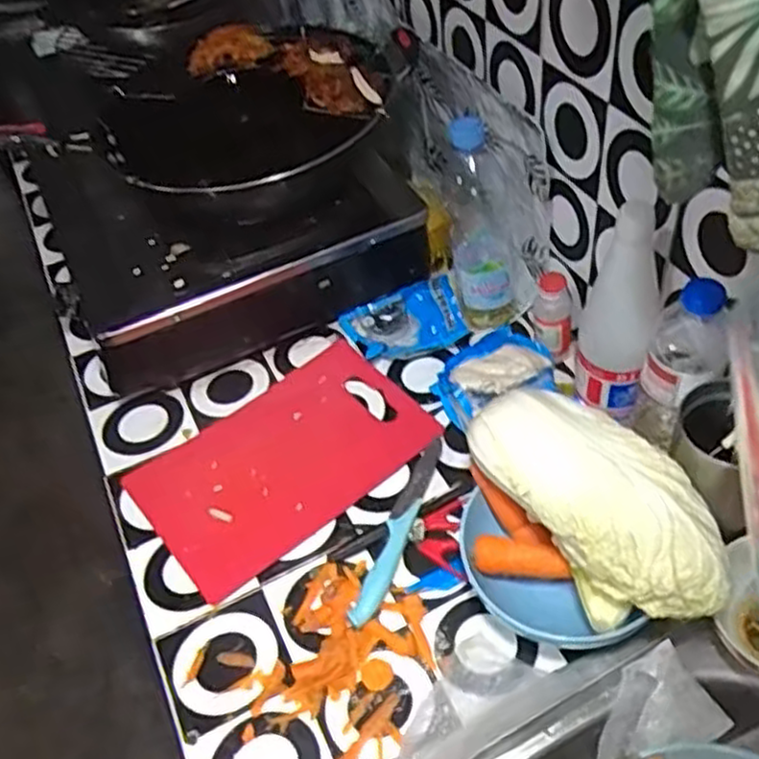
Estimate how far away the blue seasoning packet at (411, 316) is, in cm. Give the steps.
Edges: (343, 334), (455, 294)
Physical size parallel to the image plane: about 13.2 cm
Apparent size = sqrt((455 - 343)^2 + (334 - 294)^2) = 119 px
Focal length: about 750 px
Distance from the camera = focal length * physical size / apparent size = 750 * 13.2 / 119 = 83.2 cm
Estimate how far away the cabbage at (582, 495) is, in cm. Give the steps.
Edges: (523, 388), (690, 618)
Physical size parallel to the image plane: about 21.6 cm
Apparent size = sqrt((690 - 523)^2 + (618 - 388)^2) = 284 px
Distance from the camera = focal length * physical size / apparent size = 750 * 21.6 / 284 = 57.0 cm
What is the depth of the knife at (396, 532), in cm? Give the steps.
Edges: (437, 438), (356, 628)
Physical size parallel to the image plane: about 19.0 cm
Apparent size = sqrt((437 - 356)^2 + (628 - 438)^2) = 207 px
Distance from the camera = focal length * physical size / apparent size = 750 * 19.0 / 207 = 68.8 cm
